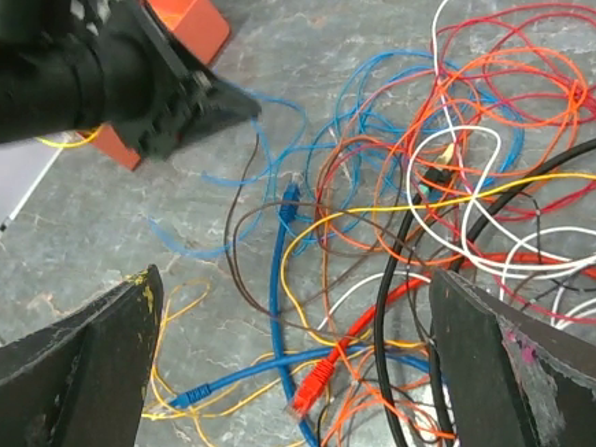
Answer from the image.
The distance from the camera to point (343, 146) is 43.5 centimeters.
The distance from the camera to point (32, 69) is 26.6 centimeters.
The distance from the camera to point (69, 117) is 29.1 centimeters.
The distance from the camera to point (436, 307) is 14.5 centimeters.
